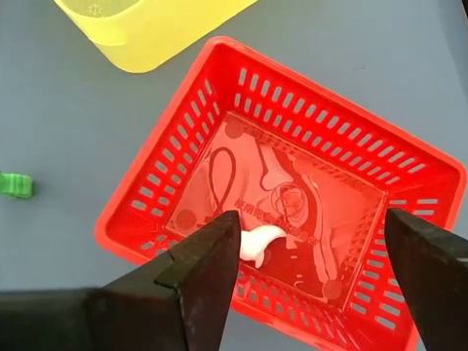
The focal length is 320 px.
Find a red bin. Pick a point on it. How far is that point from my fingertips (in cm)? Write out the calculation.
Where the fingertips would meet: at (312, 230), depth ≈ 10.9 cm
Red bin: at (274, 127), depth ≈ 20.2 cm
Ahead = object depth − fingertip depth = 20.2 − 10.9 = 9.3 cm
Right of the fingertips ≈ -1.5 cm
Down from the fingertips ≈ -5.0 cm
Total distance = √(ahead² + right² + down²) = √(9.3² + (-1.5)² + (-5.0)²) = 10.7 cm
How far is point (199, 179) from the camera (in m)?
0.195
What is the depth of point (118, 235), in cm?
13.7
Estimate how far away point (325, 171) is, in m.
0.212
